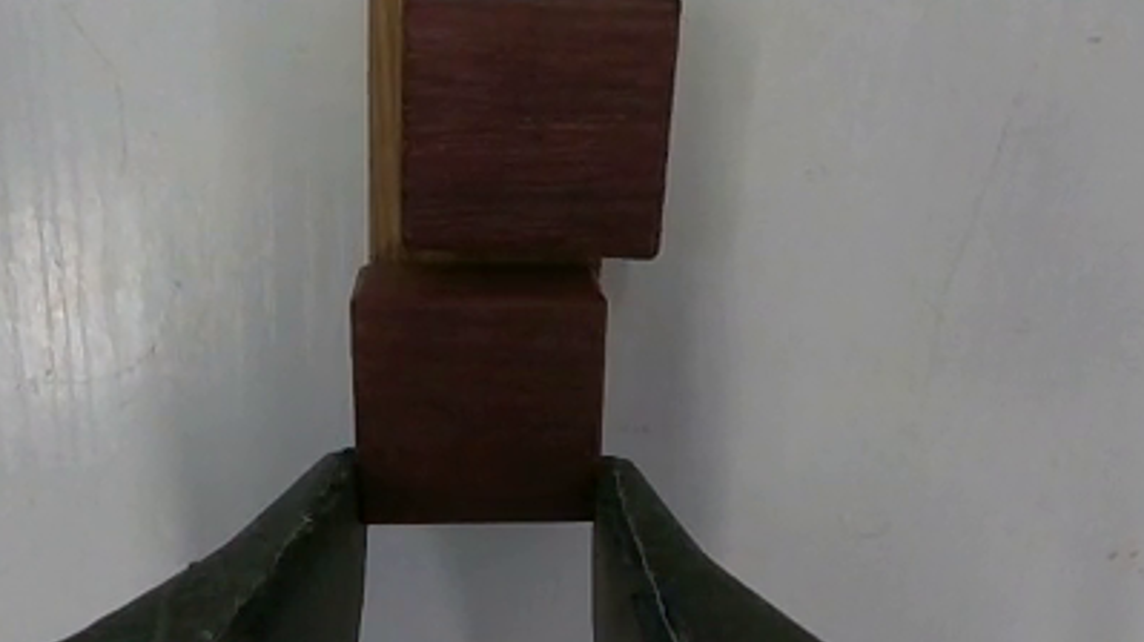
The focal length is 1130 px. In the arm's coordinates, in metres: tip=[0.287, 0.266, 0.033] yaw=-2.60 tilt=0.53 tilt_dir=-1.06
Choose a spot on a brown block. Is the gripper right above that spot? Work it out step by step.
Brown block: at (480, 359)
Spot straight below the gripper: (477, 482)
Error right in the image ≈ 0.002 m
Error up in the image ≈ 0.020 m
Image right, in the arm's axes = (cos(yaw), sin(yaw)) = (cos(-2.60), sin(-2.60)) = (-0.857, -0.516)
Image up, in the arm's axes = (-sin(yaw), cos(yaw)) = (0.516, -0.857)
Move = error right × image right + error up × image up = 0.002 × (-0.857, -0.516) + 0.020 × (0.516, -0.857) = (0.009, -0.018) m
Goal = tip + move = (0.287, 0.266) + (0.009, -0.018) = (0.296, 0.248) m
Distance to move = √(0.009² + (-0.018)²) = 0.02012 m
Lined up (within 0.02 m)? 0.02012 ≥ 0.02, so no
